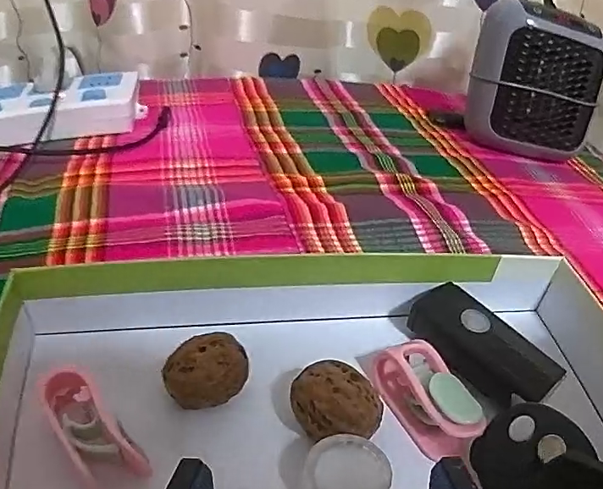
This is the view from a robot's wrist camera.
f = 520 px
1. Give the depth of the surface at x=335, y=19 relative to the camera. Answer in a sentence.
The surface at x=335, y=19 appears at a camera distance of 0.515 m.
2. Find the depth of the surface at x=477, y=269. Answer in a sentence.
From the viewpoint of this photo, the surface at x=477, y=269 is 0.218 m away.
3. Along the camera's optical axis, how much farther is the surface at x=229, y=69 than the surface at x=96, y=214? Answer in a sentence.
The distance from the camera to the surface at x=229, y=69 exceeds that to the surface at x=96, y=214 by 0.225 m.
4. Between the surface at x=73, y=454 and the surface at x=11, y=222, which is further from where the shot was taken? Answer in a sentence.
From the camera's viewpoint, the farther of the surface at x=11, y=222 and the surface at x=73, y=454 is the surface at x=11, y=222.
